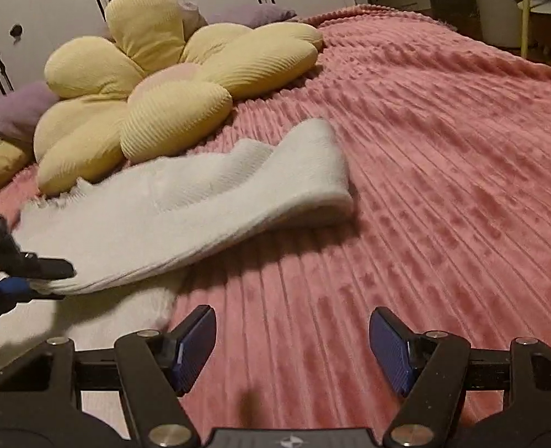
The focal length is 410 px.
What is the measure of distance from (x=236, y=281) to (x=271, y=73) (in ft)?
1.154

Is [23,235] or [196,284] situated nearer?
[196,284]

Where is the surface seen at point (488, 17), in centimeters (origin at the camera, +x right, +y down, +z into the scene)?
(119.0, -116.1, 187.5)

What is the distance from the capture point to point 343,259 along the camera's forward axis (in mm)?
226

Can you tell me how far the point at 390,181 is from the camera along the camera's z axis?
0.915 ft

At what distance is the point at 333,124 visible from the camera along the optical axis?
0.378m

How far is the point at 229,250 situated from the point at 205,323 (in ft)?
0.513

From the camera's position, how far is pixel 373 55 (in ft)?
1.685

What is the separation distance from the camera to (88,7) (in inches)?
73.25

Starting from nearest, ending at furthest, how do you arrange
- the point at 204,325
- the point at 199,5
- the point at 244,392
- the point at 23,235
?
the point at 204,325 → the point at 244,392 → the point at 23,235 → the point at 199,5

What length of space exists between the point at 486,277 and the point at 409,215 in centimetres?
6.8

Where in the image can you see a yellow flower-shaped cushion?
(154,83)

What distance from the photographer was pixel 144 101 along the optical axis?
52.2 cm

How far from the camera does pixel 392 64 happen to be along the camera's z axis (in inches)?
18.87

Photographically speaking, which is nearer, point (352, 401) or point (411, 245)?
point (352, 401)

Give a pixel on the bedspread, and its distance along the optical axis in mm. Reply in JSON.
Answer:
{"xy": [479, 187], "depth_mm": 231}

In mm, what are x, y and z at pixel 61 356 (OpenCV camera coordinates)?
(-47, 29, 78)

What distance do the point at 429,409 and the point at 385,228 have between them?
0.178 m

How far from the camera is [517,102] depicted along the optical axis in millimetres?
300
